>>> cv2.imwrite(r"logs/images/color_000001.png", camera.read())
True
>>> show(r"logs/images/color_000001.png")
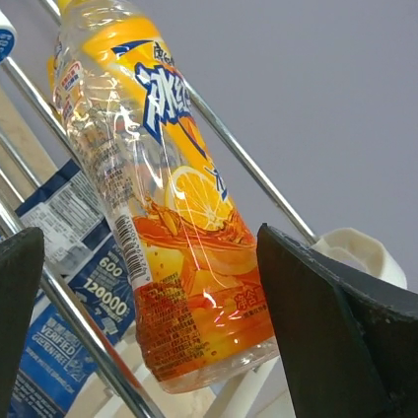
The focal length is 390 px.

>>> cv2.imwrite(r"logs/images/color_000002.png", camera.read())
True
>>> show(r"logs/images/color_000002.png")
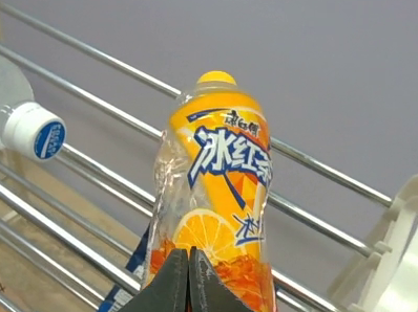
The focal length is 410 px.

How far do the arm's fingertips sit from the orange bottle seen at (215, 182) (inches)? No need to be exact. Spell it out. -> two inches
